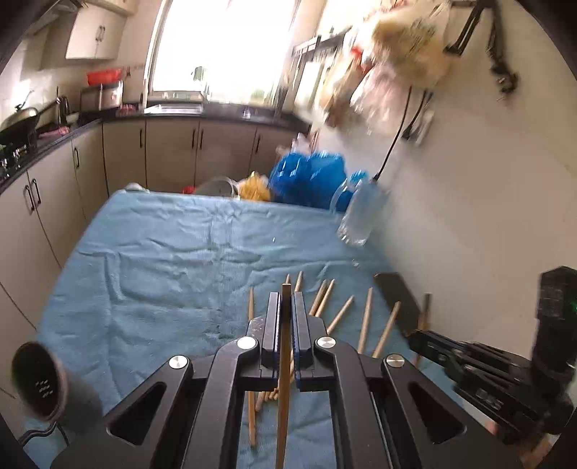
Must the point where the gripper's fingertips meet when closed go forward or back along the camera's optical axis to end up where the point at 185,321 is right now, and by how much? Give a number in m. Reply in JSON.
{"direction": "forward", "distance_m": 0.141}

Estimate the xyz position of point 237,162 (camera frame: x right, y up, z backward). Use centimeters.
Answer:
(-32.3, 52.5, -138.1)

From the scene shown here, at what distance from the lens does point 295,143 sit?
118.8 centimetres

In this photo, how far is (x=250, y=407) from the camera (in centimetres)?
20.4

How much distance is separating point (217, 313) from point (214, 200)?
31.5cm

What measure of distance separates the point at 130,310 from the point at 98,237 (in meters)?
0.197

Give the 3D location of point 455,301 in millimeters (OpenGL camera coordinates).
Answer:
(411, -145, -408)

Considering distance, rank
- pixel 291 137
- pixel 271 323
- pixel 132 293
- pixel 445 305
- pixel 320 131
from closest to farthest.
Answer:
pixel 271 323 → pixel 132 293 → pixel 445 305 → pixel 320 131 → pixel 291 137

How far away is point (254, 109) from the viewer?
5.070 ft

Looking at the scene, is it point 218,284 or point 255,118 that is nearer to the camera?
point 218,284

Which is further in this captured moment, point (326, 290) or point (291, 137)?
point (291, 137)

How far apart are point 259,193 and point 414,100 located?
26.25 inches

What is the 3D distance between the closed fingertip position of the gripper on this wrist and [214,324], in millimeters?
200

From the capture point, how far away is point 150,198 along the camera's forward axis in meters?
0.465

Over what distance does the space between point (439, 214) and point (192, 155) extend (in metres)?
1.378

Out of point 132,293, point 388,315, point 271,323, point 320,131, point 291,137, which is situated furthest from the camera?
point 291,137

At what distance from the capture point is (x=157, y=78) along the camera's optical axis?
129.9 centimetres

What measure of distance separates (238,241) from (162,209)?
201mm

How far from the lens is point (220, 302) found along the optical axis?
315mm

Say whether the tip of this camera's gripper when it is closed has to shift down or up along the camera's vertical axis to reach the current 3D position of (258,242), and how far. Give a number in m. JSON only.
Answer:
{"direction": "up", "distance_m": 0.032}

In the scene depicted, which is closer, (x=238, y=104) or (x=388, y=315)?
(x=388, y=315)

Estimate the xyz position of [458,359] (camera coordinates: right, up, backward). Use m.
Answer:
(0.118, -0.081, -0.101)

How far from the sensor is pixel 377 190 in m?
0.470

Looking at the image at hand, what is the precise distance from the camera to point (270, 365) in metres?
0.073

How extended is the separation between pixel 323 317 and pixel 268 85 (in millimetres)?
1934

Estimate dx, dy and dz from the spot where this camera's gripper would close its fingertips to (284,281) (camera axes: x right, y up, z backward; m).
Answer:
(-0.002, -0.036, -0.252)

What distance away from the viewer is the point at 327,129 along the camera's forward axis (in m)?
1.086
